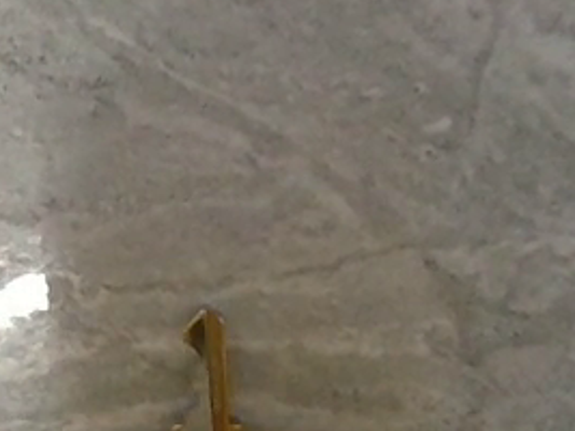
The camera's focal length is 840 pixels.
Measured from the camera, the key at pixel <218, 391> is 9.1 cm away.
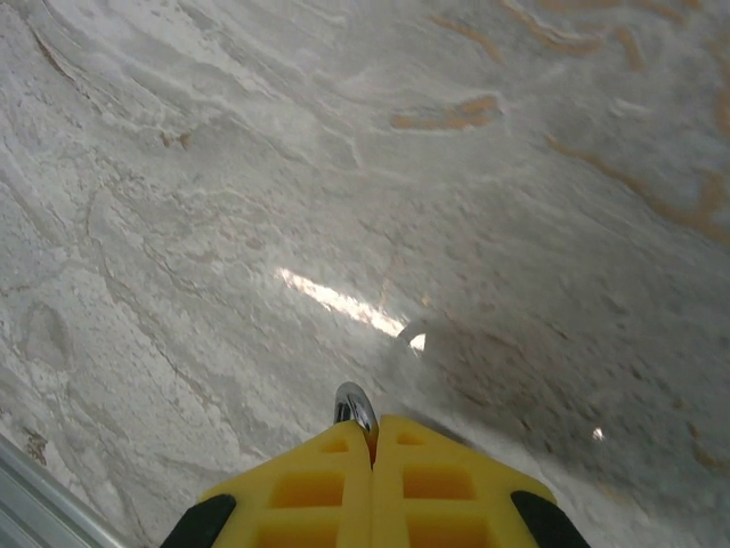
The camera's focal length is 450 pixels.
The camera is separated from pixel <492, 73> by 9.1 cm.
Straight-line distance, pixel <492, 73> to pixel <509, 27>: 0.9 cm.
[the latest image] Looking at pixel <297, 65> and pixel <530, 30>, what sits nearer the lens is pixel <530, 30>.
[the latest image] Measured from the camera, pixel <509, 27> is 8.8 cm away.
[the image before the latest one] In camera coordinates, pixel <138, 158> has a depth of 7.8 cm.
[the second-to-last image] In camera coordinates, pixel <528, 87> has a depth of 7.6 cm.
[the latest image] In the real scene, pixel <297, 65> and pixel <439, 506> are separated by 10.0 cm, point to point.
